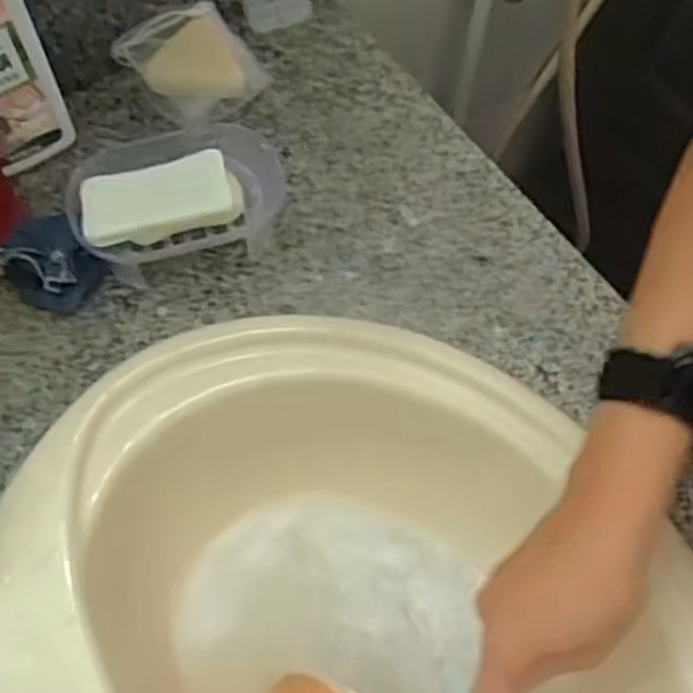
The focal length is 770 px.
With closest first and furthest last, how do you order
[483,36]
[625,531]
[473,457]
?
1. [625,531]
2. [473,457]
3. [483,36]

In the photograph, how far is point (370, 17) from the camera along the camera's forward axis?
0.843 m

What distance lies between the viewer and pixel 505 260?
1.964 ft

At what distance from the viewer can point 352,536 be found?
1.964 ft

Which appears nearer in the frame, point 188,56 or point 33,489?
point 33,489

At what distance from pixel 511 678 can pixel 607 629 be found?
54 millimetres

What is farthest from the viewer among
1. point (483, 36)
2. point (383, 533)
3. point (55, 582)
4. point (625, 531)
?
point (483, 36)

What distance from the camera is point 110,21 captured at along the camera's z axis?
623 mm

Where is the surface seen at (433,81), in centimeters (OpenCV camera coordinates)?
(10.8, -33.3, 99.1)

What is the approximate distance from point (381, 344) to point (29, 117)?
0.316 meters

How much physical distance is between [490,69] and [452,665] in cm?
76.6

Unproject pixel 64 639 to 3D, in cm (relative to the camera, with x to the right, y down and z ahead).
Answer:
(-17.2, 17.8, 45.7)

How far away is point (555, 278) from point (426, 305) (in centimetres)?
10.0

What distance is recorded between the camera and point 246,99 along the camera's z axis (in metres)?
0.651

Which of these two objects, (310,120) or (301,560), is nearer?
(301,560)

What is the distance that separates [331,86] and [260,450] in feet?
1.068

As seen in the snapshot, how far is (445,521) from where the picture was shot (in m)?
0.559

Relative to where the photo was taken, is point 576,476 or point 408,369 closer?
point 576,476

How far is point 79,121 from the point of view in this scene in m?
0.644

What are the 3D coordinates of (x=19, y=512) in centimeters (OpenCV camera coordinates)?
(-21.2, 10.8, 48.8)

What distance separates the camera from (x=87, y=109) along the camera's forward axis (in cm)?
64.7

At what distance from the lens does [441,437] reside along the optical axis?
1.798 ft

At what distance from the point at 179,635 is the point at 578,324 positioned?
0.366 meters
